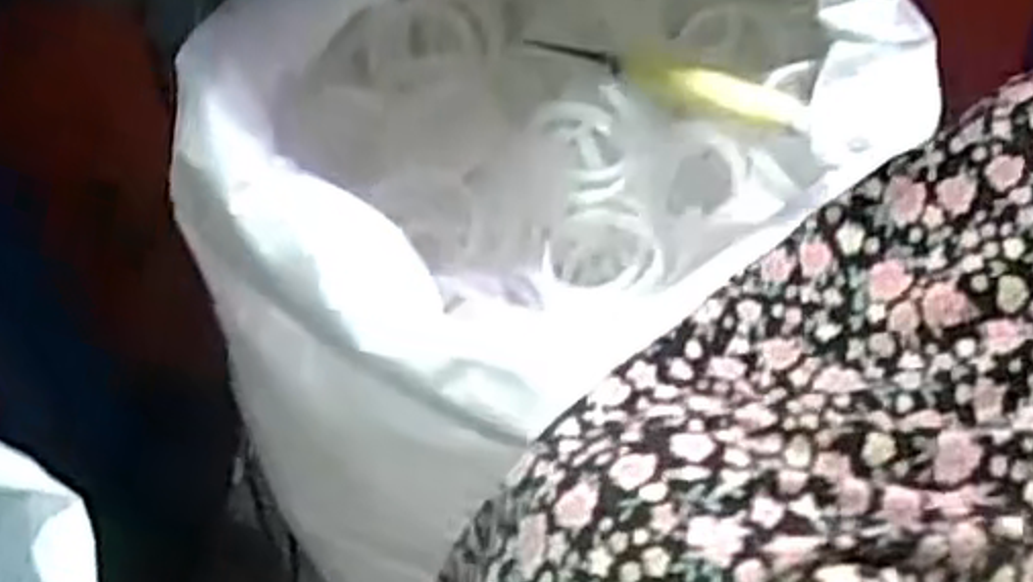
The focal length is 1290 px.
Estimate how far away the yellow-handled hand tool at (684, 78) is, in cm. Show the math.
Edge pixels: (532, 46), (795, 98)
Physical size parallel to the image plane: about 15.5 cm
Size in pixels = sqrt((795 - 532)^2 + (98 - 46)^2) = 268 px
Distance from the camera = focal length * physical size / size in pixels = 1290 * 15.5 / 268 = 74.6 cm
